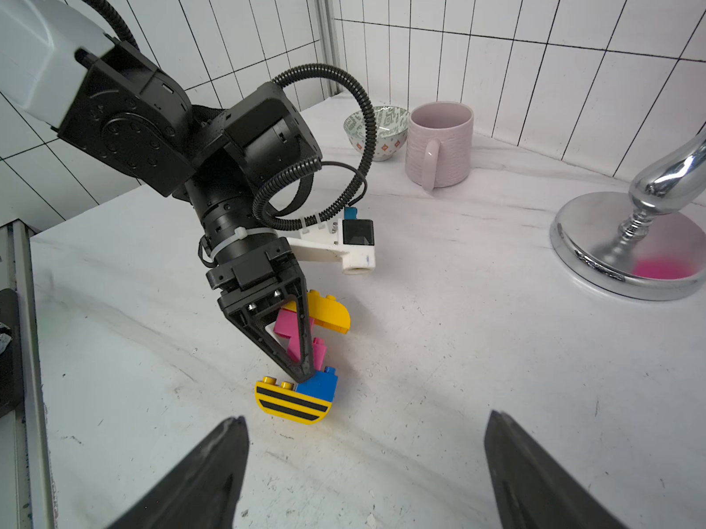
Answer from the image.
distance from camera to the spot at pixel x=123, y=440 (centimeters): 28
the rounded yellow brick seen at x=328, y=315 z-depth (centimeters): 27
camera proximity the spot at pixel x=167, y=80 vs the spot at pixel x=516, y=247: spot at pixel x=167, y=80
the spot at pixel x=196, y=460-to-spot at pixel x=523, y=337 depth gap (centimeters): 21
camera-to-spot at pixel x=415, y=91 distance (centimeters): 63
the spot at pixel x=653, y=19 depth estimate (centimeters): 33
